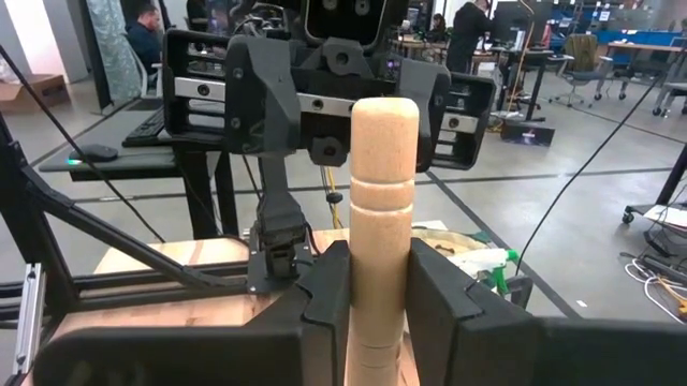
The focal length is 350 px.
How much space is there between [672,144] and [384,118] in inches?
228.49

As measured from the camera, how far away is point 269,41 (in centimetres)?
16.5

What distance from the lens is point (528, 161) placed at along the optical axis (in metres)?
3.64

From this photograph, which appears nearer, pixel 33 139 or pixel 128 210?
pixel 128 210

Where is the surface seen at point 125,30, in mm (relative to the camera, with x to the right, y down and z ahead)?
(-2553, -1949, 4077)

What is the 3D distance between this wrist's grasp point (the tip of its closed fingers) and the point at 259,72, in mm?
97

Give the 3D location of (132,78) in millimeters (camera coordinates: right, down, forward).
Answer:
(-2510, -1402, 4159)

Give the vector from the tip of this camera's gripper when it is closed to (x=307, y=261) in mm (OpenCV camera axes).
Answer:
(-72, 106, 545)

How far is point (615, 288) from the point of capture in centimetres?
193.5

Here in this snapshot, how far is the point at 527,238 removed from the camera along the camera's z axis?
236.8 centimetres

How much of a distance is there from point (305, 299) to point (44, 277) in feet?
2.16

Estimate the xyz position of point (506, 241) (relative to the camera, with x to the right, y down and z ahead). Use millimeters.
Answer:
(1112, 316, 2322)

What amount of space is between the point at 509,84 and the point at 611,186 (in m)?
2.07

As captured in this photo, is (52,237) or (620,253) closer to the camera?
(52,237)

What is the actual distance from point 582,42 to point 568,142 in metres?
2.38

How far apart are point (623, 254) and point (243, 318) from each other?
8.485ft

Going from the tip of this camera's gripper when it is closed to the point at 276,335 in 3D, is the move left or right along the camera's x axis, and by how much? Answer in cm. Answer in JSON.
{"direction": "left", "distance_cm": 1.7}

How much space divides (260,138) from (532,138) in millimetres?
4621

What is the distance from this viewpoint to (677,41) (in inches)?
207.89

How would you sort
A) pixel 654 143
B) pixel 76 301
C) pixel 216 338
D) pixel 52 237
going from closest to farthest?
pixel 216 338, pixel 52 237, pixel 76 301, pixel 654 143

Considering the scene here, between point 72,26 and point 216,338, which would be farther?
point 72,26

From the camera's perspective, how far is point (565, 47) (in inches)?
218.24

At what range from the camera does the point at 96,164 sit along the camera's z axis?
3.137 feet

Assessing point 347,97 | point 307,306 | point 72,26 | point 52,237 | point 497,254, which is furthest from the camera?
point 72,26

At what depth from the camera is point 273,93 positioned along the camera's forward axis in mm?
139

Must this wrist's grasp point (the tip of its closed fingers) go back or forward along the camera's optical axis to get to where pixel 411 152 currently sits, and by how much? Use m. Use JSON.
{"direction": "back", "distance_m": 0.024}

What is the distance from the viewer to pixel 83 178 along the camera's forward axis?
0.96 m
